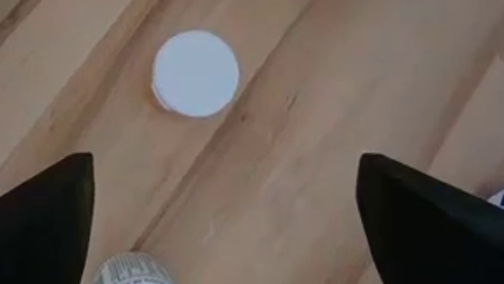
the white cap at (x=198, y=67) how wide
0.045 metres.
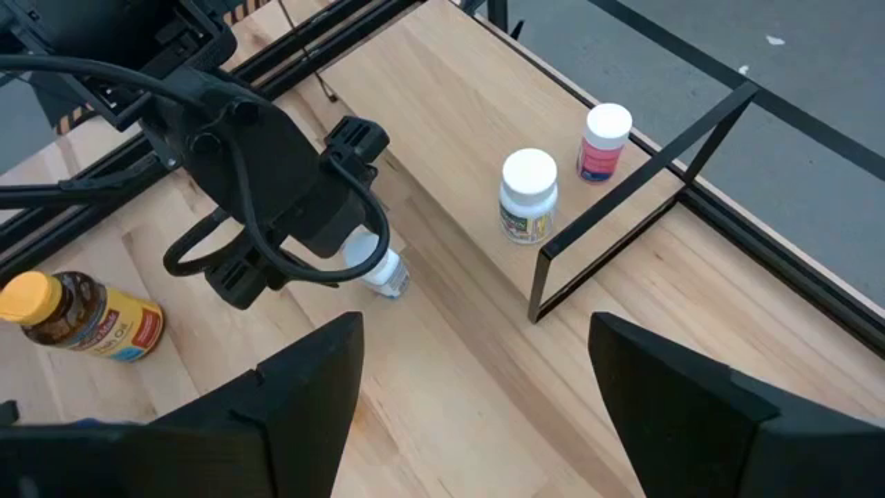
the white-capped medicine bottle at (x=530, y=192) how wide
0.048 metres.
